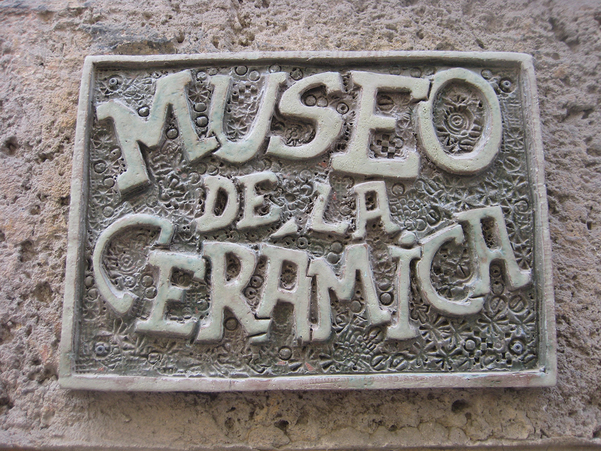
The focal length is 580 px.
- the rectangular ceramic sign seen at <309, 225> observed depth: 48.3cm
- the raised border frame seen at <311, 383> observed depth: 45.5cm
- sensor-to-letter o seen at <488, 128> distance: 49.8cm
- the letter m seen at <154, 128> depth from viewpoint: 49.3cm
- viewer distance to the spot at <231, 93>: 50.3cm
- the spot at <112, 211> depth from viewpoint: 48.9cm
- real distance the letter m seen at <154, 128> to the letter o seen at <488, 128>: 28.7cm
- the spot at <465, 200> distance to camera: 49.1cm
